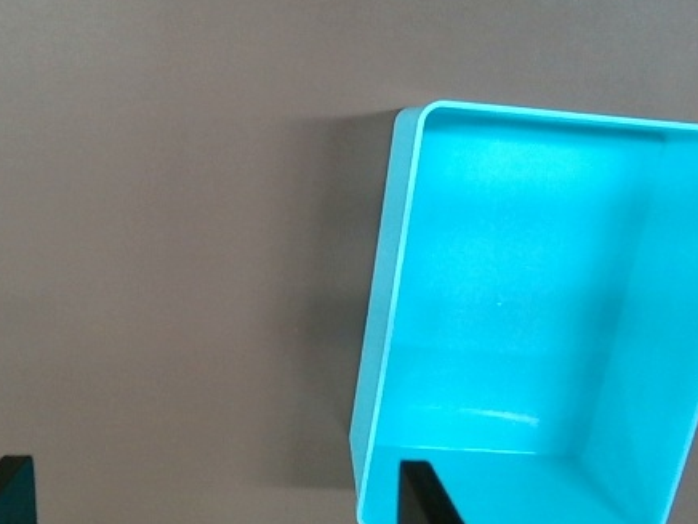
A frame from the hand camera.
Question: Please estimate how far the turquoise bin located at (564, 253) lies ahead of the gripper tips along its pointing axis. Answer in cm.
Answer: 35.5 centimeters

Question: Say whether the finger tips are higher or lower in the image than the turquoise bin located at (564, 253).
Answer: lower

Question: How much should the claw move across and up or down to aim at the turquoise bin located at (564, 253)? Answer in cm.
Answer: right: 26.7 centimeters; up: 1.3 centimeters

